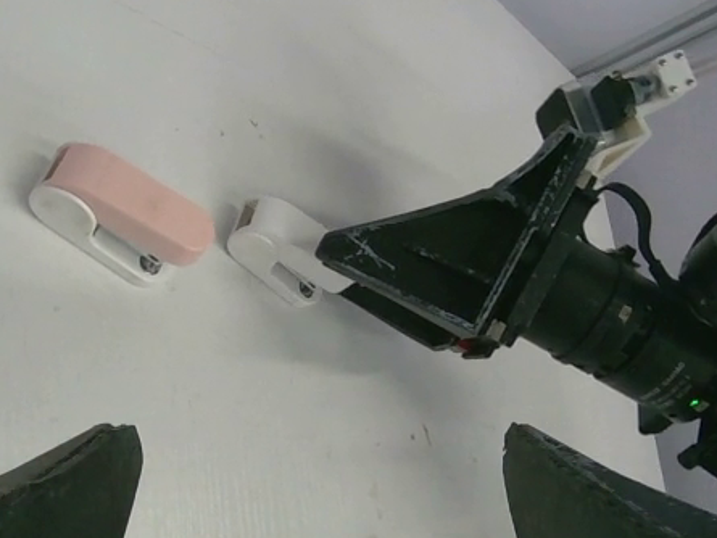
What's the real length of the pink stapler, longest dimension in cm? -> about 6.1cm
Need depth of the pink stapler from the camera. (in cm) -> about 24.1cm
